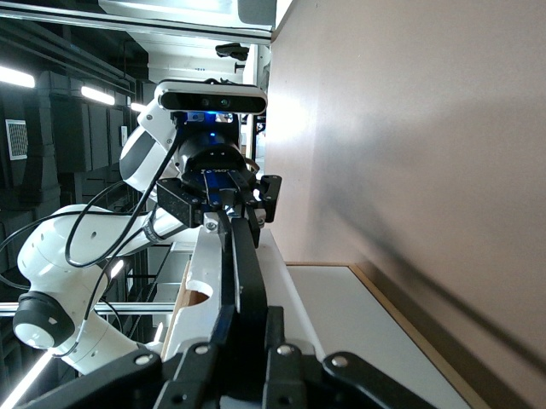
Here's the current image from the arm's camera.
Which is farther from the spot the photo was taken from, the spot at pixel <277, 212> or the spot at pixel <317, 52>? Use a full sentence.
Of the spot at pixel <277, 212> and the spot at pixel <317, 52>, the more distant from the viewpoint is the spot at pixel <277, 212>.
What distance separates the spot at pixel <455, 262> from the camera in cm? Tell me briefly.
The depth of the spot at pixel <455, 262> is 23.7 centimetres.
Tell me how far into the scene the spot at pixel <257, 279> sits, measured from the camera. Answer in cm. Use a full sentence.
From the viewpoint of this photo, the spot at pixel <257, 279> is 16.2 centimetres away.
